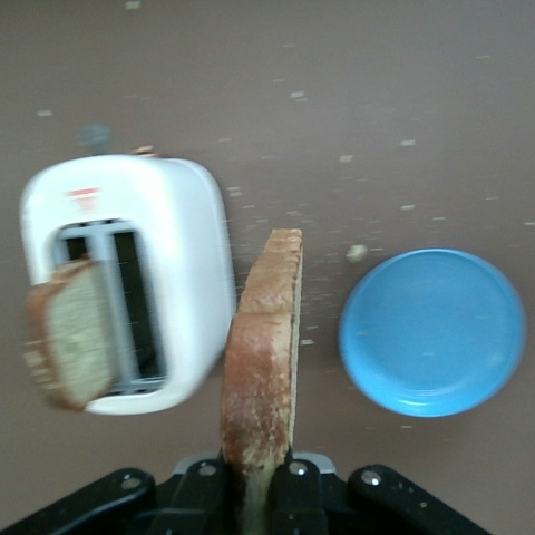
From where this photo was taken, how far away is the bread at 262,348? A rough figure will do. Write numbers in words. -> Twelve centimetres.
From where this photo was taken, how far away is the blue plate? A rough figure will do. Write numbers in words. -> Fifty centimetres.
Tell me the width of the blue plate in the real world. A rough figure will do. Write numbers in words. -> Twenty centimetres.
